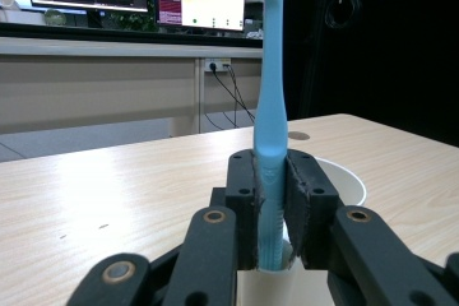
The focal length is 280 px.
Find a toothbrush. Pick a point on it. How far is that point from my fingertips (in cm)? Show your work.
Where the fingertips would meet: pixel (271, 171), depth ≈ 11.4 cm
Toothbrush: pixel (270, 120), depth ≈ 9.0 cm
Ahead = object depth − fingertip depth = 9.0 − 11.4 = -2.4 cm
Right of the fingertips ≈ -0.2 cm
Down from the fingertips ≈ -1.8 cm
Distance = √(ahead² + right² + down²) = √((-2.4)² + (-0.2)² + (-1.8)²) = 3.0 cm
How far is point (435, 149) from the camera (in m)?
0.506
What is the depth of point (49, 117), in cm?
118.3
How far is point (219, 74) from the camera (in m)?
1.501
